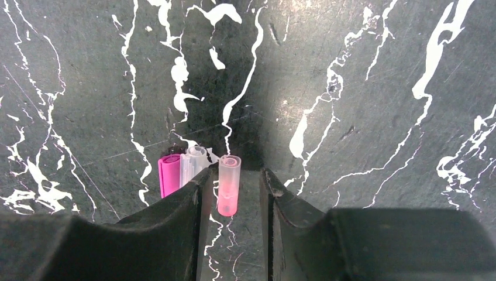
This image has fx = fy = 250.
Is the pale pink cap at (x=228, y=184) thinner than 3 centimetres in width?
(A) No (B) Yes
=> B
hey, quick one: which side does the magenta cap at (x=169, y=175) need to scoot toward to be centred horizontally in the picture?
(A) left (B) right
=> B
